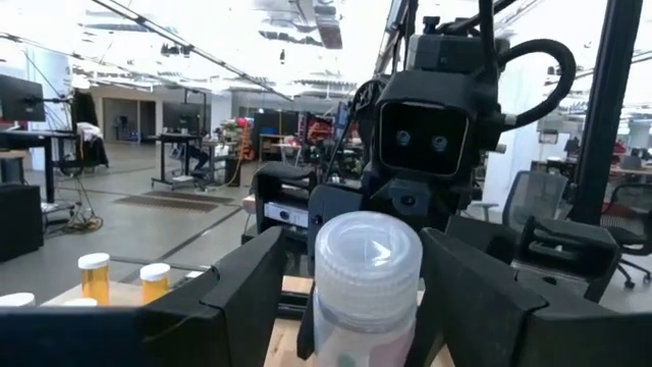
Q: How far is it from the fingertips to the small bottle at (94, 263), in centimetres? Answer in JSON.
A: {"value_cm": 34.1}
